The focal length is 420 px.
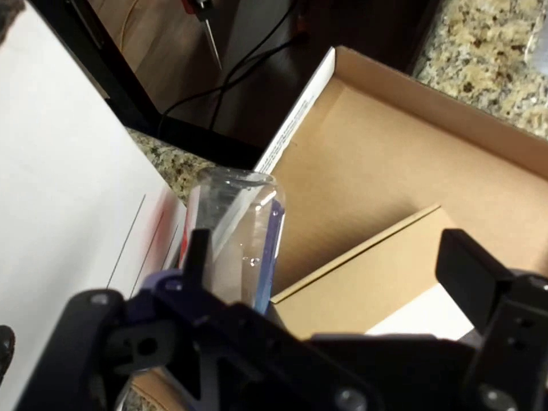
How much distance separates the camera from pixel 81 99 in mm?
170

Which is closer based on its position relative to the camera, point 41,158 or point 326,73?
point 41,158

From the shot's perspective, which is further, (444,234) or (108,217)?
(108,217)

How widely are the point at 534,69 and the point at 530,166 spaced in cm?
10.3

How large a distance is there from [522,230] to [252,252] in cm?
23.8

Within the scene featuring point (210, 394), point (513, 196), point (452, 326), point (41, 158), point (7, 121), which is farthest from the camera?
point (513, 196)

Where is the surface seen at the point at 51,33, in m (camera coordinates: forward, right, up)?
(0.144, -0.079, 0.061)

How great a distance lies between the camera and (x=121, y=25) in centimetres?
140.8

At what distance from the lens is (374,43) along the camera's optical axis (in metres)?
1.376

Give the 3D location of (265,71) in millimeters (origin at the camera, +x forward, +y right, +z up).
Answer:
(1353, -30, 435)

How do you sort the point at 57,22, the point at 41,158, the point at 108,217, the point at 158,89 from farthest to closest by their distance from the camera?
the point at 158,89 > the point at 57,22 > the point at 108,217 > the point at 41,158

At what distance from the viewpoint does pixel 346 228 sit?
0.367m

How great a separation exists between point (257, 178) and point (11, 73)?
0.168 metres

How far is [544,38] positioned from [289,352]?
46.1 centimetres

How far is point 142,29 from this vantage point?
1.403 metres

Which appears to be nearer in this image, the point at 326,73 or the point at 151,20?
the point at 326,73

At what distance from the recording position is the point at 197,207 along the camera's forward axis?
27.1 cm

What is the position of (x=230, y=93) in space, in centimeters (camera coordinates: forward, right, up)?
(133.5, -14.1, 35.8)

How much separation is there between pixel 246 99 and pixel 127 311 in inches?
50.21

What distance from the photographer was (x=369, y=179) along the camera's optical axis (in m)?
0.378

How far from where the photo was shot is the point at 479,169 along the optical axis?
0.378m

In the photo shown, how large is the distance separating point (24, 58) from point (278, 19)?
1394 mm

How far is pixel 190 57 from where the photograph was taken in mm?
1368
